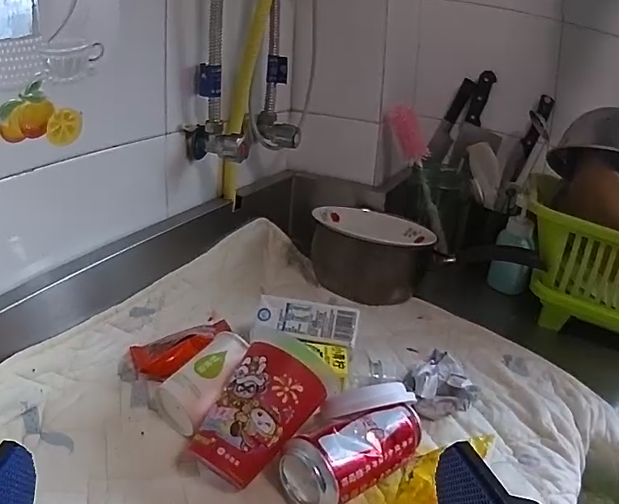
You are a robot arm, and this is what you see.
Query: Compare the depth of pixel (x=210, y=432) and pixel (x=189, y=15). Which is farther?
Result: pixel (x=189, y=15)
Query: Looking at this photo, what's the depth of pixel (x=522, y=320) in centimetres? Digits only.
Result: 69.9
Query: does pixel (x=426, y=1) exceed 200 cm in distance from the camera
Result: no
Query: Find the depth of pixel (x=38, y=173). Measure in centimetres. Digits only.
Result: 41.1
